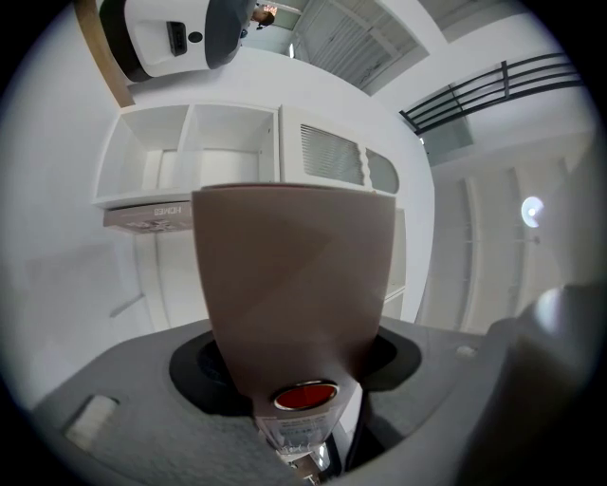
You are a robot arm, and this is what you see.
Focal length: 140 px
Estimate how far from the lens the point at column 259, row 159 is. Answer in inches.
21 in
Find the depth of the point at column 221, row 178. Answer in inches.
20 in
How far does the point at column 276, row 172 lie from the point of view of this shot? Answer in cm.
35 cm
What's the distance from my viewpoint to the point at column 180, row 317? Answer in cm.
42 cm
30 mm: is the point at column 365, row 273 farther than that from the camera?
yep
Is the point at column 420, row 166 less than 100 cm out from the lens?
nope
